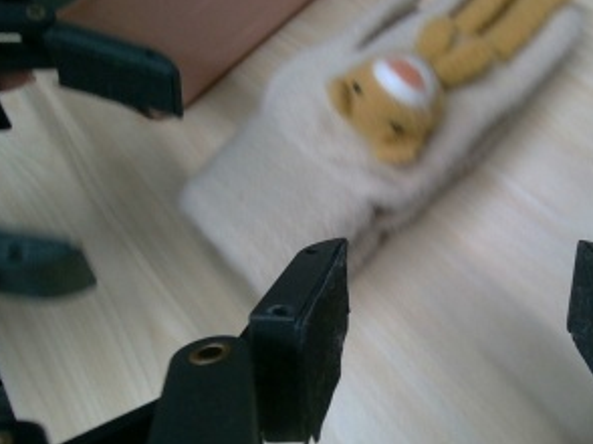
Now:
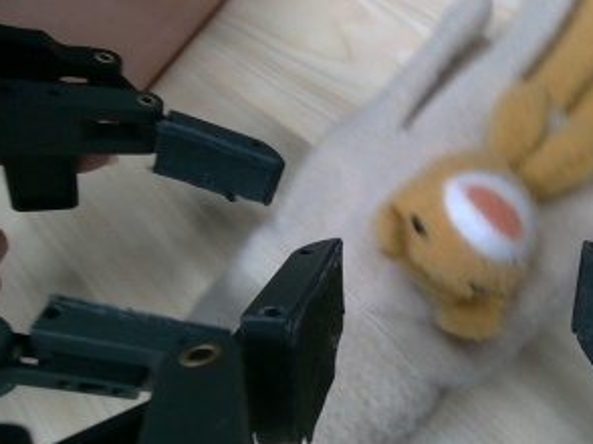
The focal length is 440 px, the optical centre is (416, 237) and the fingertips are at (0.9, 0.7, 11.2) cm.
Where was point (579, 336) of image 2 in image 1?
[574, 335]
